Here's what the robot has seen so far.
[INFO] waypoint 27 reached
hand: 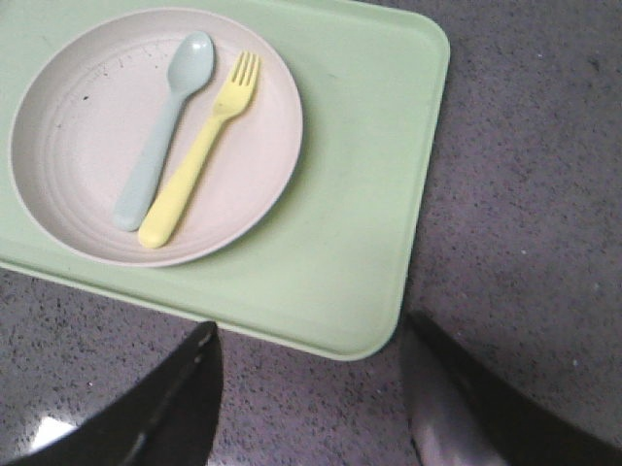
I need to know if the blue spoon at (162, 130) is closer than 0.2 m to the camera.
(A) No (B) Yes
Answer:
A
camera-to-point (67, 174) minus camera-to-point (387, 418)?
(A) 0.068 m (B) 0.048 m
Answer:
B
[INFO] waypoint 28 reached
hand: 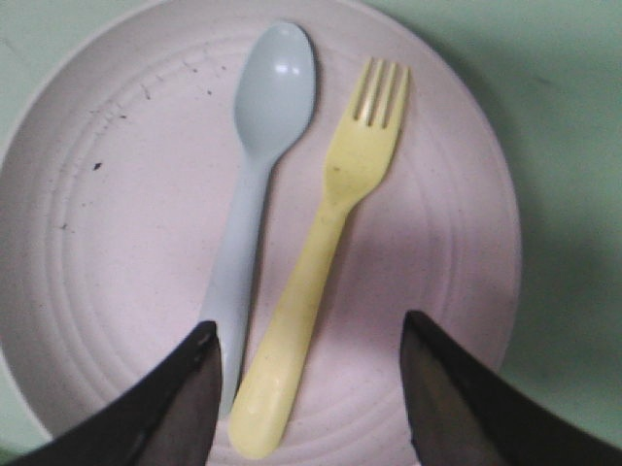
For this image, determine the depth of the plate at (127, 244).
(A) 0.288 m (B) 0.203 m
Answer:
B
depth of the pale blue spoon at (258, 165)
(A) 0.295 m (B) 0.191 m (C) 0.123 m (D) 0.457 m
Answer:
B
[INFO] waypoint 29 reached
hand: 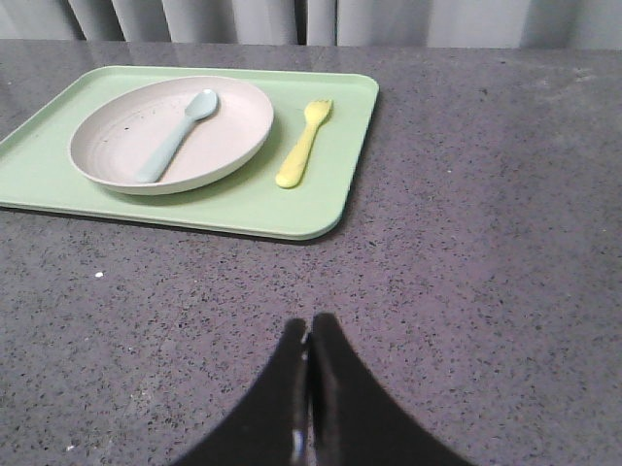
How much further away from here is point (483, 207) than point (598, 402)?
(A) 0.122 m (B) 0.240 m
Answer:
A
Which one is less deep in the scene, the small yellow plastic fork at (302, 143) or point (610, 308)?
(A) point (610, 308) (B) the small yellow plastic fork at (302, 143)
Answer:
A
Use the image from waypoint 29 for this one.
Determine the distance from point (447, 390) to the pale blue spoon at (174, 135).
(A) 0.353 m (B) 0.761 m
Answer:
A
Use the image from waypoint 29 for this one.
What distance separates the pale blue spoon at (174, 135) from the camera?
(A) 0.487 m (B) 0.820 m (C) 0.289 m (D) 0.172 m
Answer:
A
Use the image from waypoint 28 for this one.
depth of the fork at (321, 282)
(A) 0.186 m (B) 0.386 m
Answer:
A
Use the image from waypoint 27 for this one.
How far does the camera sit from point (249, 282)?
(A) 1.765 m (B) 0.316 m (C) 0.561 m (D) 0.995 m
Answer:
B
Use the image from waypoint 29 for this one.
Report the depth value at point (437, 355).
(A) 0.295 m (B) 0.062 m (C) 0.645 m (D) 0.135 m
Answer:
A
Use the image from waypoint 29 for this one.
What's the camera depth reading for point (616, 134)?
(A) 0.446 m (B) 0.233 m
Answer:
A
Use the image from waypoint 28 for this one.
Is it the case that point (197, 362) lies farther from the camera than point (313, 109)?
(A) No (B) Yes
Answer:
A
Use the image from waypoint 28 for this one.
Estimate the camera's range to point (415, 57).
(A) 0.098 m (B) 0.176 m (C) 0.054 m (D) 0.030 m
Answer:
B
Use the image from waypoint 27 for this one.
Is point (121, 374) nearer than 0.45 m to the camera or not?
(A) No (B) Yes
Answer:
B
